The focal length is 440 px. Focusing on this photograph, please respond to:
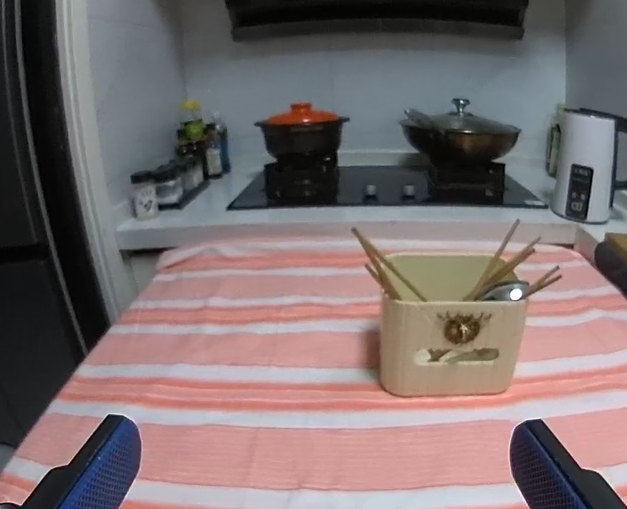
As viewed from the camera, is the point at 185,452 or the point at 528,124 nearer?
the point at 185,452

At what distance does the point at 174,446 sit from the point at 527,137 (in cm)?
138.2

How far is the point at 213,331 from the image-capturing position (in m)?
0.634

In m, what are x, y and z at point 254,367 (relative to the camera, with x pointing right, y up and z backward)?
(-0.076, -0.143, -0.548)

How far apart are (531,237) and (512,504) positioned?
66.1cm

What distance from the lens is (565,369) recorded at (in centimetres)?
48.8

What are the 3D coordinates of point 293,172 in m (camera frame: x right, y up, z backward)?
(-0.052, 0.212, -1.134)

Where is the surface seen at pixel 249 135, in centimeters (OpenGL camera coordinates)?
(-21.1, 39.6, -142.5)

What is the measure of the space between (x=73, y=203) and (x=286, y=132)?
0.539 meters

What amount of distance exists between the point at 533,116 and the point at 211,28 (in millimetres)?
1087

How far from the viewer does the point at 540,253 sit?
819mm

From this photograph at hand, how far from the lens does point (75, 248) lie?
0.900m

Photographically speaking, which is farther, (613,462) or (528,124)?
(528,124)

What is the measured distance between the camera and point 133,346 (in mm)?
607

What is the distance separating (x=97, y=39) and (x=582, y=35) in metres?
1.328

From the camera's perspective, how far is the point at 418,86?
1310 mm

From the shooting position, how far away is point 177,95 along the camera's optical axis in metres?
1.297

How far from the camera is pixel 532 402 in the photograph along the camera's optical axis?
1.450ft

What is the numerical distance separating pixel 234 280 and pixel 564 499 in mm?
738

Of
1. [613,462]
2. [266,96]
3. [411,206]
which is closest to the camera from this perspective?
[613,462]

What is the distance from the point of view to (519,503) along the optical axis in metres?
0.324

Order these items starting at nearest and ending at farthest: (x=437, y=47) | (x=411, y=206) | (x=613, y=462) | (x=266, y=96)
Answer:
(x=613, y=462) → (x=411, y=206) → (x=437, y=47) → (x=266, y=96)

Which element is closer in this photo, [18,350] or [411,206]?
[411,206]
